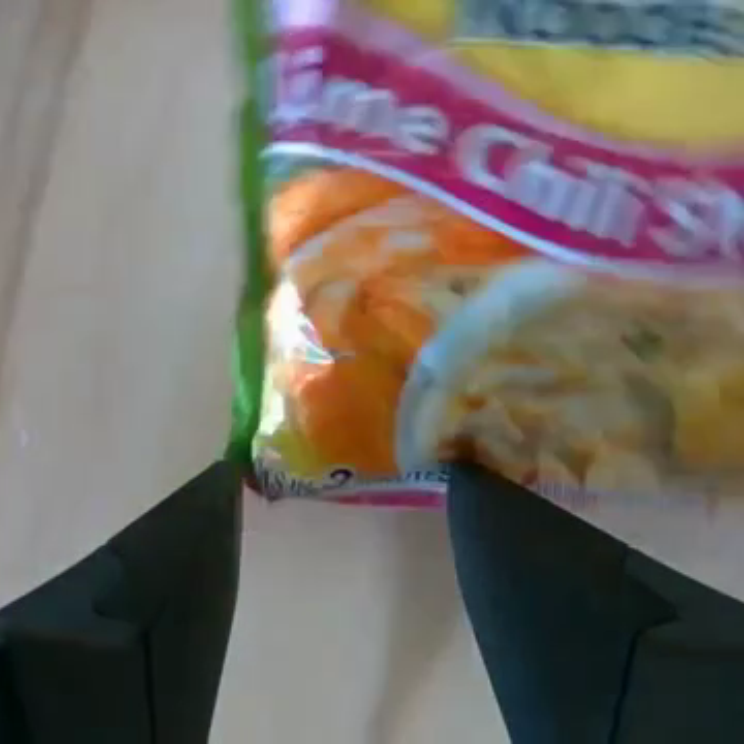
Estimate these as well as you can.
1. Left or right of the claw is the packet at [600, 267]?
Right
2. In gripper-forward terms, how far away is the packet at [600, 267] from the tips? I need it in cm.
1.1 cm
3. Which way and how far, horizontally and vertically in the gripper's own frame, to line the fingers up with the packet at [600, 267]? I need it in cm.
Right 3.9 cm, up 3.5 cm
